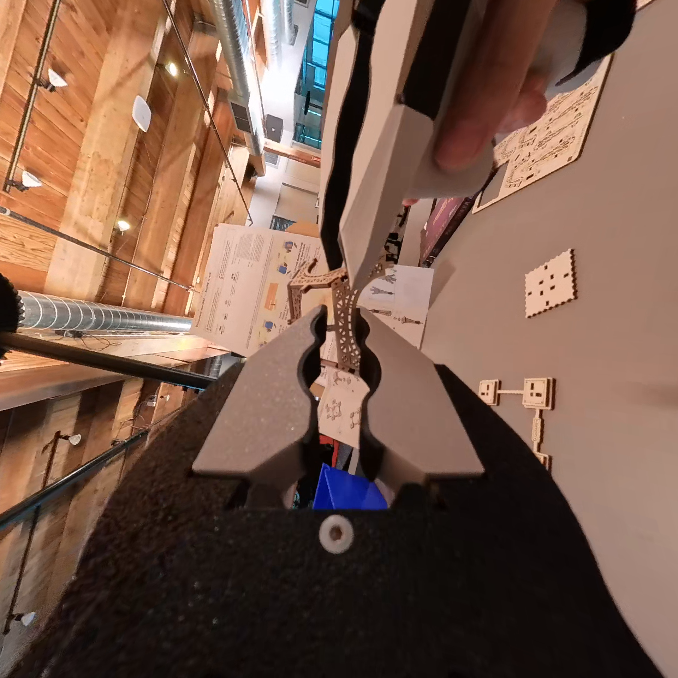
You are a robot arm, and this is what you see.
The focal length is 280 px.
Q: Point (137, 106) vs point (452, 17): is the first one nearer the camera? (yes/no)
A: no
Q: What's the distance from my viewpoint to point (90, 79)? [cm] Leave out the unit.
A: 276.7
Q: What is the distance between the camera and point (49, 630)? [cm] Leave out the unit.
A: 4.2
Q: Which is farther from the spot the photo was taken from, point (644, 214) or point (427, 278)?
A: point (427, 278)
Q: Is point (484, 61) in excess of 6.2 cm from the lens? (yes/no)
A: yes
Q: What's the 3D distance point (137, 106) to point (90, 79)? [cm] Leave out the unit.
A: 46.3
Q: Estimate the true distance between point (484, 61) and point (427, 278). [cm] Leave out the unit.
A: 36.2
